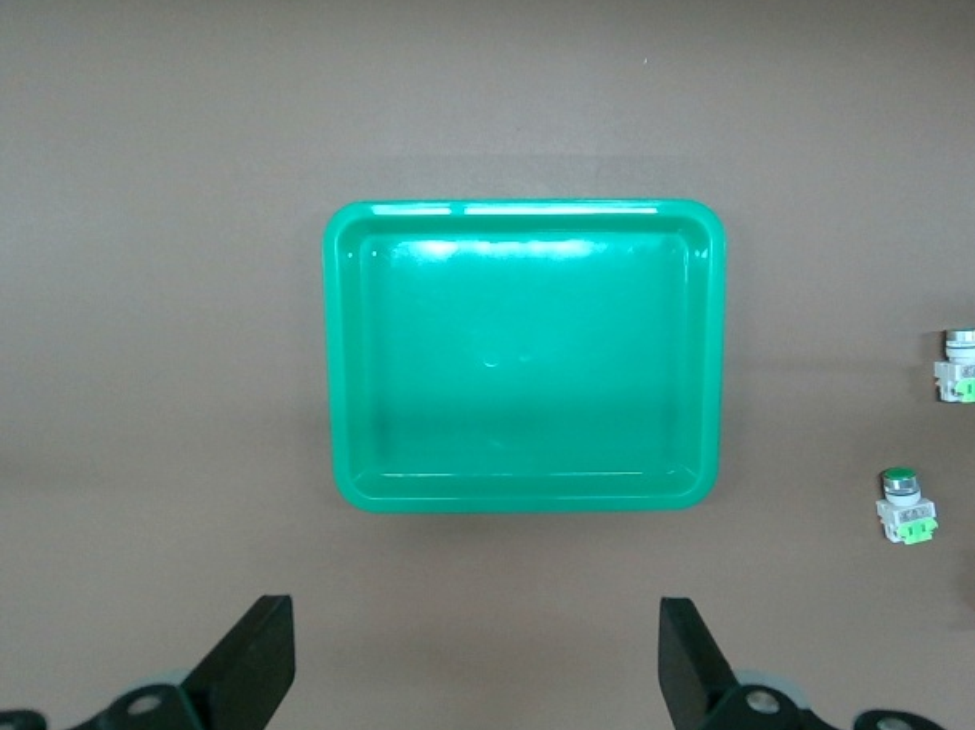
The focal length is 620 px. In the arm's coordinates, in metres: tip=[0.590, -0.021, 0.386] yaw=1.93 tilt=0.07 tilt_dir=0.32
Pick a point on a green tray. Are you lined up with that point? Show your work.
Green tray: at (524, 349)
Spot straight below the gripper: (507, 376)
Gap right in the picture ≈ 0.016 m
Gap up in the picture ≈ 0.024 m
Picture right, in the arm's axes = (cos(yaw), sin(yaw)) = (cos(1.93), sin(1.93)) = (-0.352, 0.936)
Picture up, in the arm's axes = (-sin(yaw), cos(yaw)) = (-0.936, -0.352)
Move = gap right × picture right + gap up × picture up = 0.016 × (-0.352, 0.936) + 0.024 × (-0.936, -0.352) = (-0.028, 0.007) m
Target = tip + move = (0.590, -0.021) + (-0.028, 0.007) = (0.562, -0.014) m
Length of the move = √((-0.028)² + 0.007²) = 0.029 m
Lined up (within 0.02 m)? 0.029 ≥ 0.02, so no
